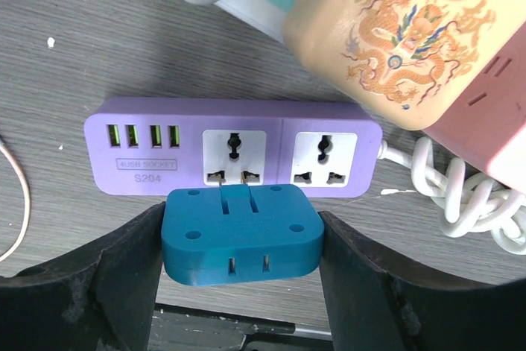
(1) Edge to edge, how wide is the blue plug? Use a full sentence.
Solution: The span of the blue plug from edge to edge is 0.062 meters.
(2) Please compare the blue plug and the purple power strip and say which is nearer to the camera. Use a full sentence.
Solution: Comparing the blue plug with the purple power strip, the nearer to the camera is the blue plug.
